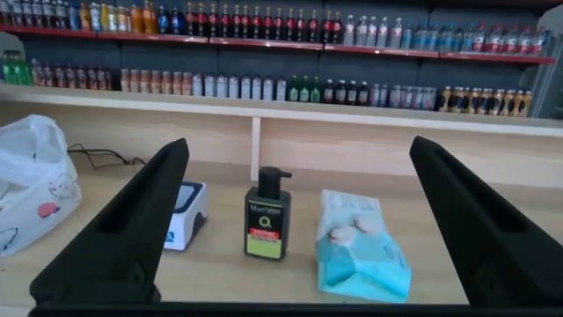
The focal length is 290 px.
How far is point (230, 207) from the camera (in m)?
0.566
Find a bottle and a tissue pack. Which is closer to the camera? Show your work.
Bottle: at (266, 199), depth ≈ 36.5 cm
Tissue pack: at (364, 269), depth ≈ 32.6 cm
Depths: 32.6 < 36.5
Answer: tissue pack
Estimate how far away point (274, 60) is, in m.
2.150
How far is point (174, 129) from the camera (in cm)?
75.0
